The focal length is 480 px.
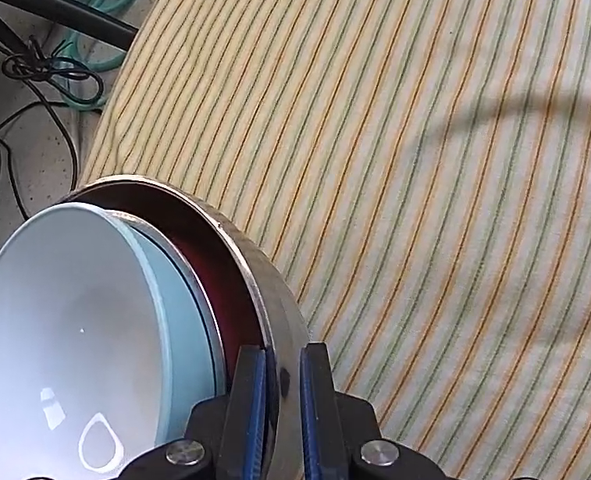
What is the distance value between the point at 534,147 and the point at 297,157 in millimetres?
99

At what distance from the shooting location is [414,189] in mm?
182

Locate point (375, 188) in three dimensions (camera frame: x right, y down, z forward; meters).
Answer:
(0.032, -0.020, 0.188)

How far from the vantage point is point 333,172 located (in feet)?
0.65

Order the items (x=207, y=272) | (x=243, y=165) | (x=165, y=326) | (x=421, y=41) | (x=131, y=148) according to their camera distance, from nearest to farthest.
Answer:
(x=165, y=326) < (x=207, y=272) < (x=421, y=41) < (x=243, y=165) < (x=131, y=148)

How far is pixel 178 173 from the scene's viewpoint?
0.772 feet

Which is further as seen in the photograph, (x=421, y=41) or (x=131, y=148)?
(x=131, y=148)

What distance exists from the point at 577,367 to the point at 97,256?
170 millimetres

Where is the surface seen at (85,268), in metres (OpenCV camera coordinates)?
(-0.072, 0.010, 0.156)

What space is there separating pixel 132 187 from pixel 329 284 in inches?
3.36

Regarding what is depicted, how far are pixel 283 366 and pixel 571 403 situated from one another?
0.341ft

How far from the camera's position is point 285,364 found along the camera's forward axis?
0.12 metres

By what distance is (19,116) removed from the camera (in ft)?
1.26

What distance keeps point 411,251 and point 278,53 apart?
0.12 meters

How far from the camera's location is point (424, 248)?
0.18m

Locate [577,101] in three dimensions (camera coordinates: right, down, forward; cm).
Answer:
(10.8, -5.2, 15.6)

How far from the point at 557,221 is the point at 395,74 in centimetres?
9.1

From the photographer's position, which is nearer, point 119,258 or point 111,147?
point 119,258

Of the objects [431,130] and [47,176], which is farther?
[47,176]

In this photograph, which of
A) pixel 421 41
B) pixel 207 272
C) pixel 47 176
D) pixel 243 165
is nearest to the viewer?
pixel 207 272

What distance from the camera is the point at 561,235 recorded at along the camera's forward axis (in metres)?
0.15

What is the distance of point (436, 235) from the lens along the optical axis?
0.17 metres

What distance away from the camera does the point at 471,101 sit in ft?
0.57
